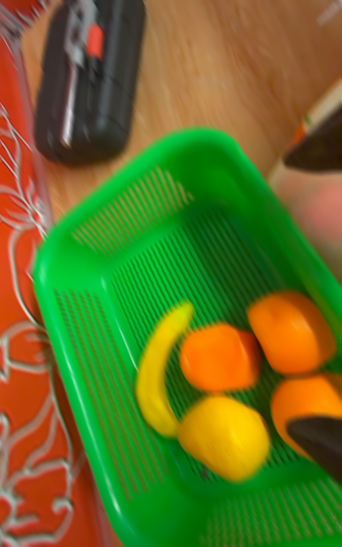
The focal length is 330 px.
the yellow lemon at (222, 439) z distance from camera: 0.293 meters
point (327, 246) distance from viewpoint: 0.276 meters
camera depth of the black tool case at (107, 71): 0.450 meters
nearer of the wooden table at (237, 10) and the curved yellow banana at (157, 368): the curved yellow banana
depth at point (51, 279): 0.401 meters
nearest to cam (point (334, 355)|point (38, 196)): point (334, 355)
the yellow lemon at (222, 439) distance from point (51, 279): 0.255 meters
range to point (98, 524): 0.421 meters
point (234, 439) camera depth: 0.293 meters
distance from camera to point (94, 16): 0.464 meters
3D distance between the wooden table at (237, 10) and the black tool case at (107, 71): 0.169 meters
